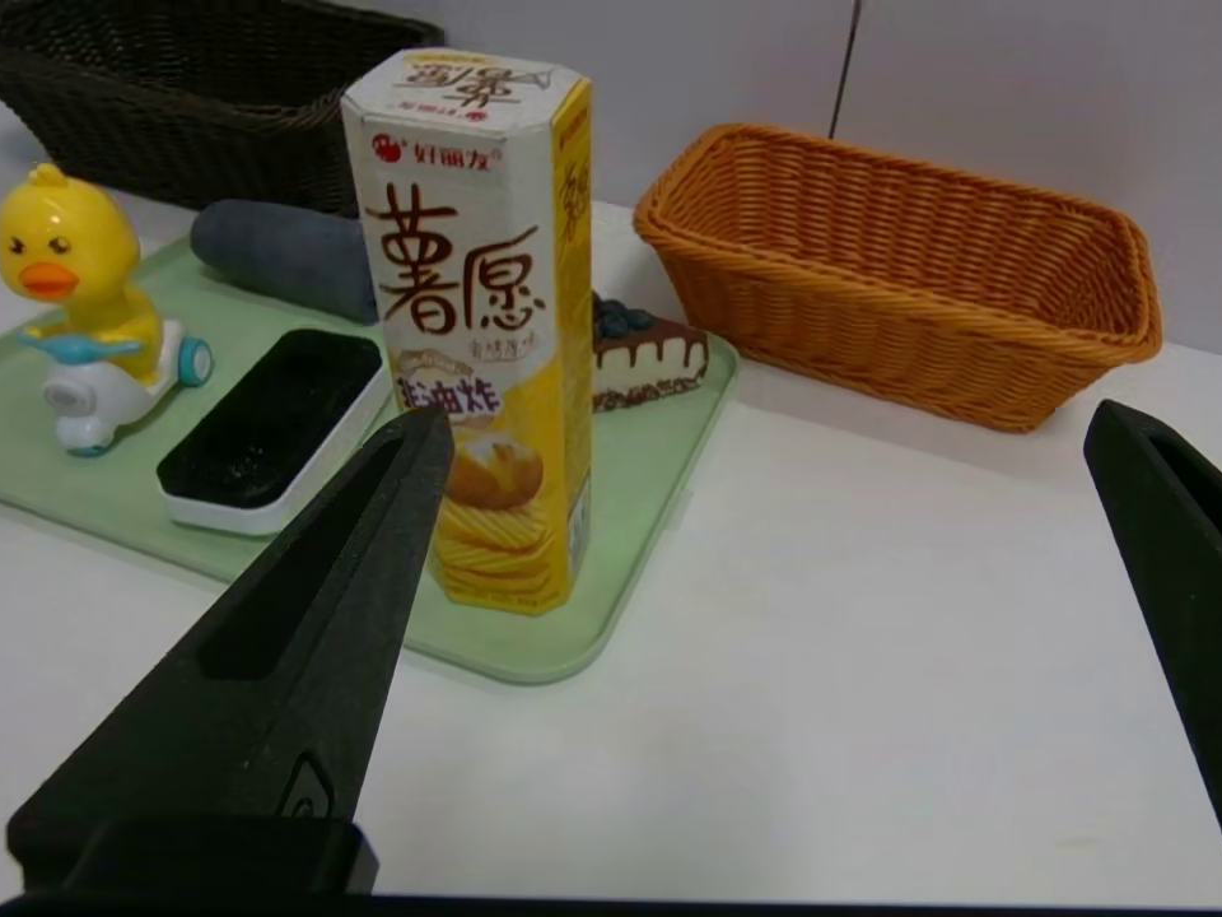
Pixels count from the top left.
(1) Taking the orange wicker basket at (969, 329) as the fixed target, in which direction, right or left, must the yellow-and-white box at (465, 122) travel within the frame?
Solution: right
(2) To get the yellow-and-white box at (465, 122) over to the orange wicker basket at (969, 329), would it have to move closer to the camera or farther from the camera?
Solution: farther
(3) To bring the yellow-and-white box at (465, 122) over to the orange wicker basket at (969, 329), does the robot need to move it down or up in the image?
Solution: down
